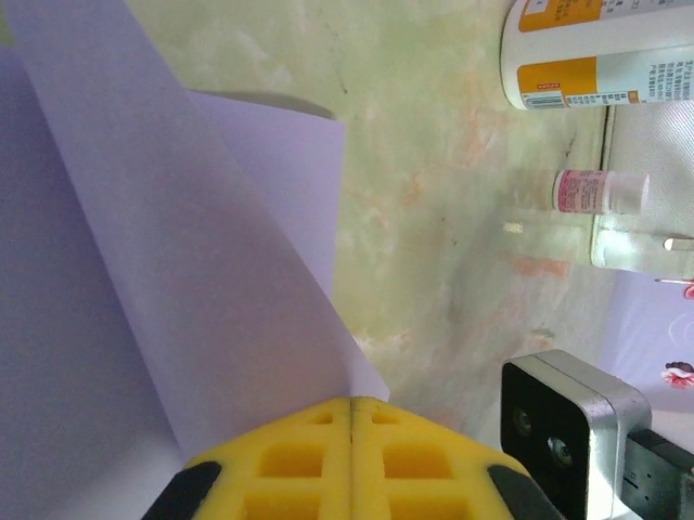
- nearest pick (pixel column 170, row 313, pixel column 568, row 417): pixel column 170, row 313
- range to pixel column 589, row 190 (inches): 11
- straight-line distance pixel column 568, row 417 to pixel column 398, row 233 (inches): 3
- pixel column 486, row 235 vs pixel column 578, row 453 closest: pixel column 578, row 453
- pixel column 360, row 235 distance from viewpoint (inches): 5
